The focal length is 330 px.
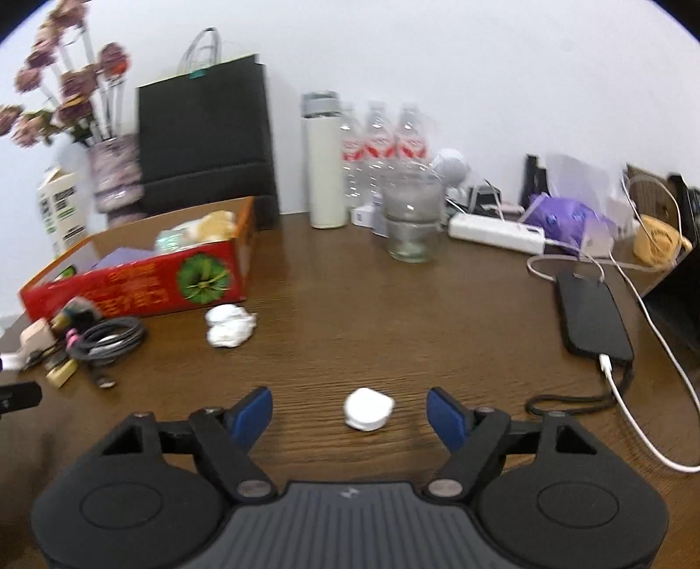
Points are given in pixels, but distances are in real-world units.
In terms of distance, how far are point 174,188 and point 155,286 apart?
310 mm

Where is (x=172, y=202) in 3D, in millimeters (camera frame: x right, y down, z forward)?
(-332, -208, 509)

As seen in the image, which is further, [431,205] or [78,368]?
[431,205]

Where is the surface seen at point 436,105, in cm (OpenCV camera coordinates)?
(17.4, -42.9, 55.1)

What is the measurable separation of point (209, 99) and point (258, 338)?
1.471 feet

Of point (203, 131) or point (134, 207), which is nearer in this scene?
point (203, 131)

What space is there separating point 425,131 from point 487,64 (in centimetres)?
23.5

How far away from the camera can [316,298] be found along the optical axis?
1.088ft

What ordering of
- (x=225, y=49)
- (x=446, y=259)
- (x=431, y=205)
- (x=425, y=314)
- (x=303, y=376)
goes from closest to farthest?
(x=303, y=376)
(x=425, y=314)
(x=431, y=205)
(x=446, y=259)
(x=225, y=49)

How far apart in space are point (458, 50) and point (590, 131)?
40.9 cm

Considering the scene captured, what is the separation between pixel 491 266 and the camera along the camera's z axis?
0.383 metres

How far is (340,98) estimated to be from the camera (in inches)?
21.15

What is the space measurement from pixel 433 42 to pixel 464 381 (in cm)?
66.0

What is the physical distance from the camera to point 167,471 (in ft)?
0.179

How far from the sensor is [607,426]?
0.541 feet

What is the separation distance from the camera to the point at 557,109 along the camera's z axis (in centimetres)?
54.3

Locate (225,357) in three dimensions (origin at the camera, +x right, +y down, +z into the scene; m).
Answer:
(-0.105, 0.035, 0.254)

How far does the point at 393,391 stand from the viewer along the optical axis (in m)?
0.217

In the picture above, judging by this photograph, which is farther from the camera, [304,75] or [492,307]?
[304,75]

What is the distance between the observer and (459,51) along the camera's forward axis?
483mm

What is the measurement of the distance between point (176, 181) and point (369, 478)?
570 mm

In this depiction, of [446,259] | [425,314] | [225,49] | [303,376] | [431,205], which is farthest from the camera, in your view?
[225,49]

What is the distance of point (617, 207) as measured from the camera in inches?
15.06
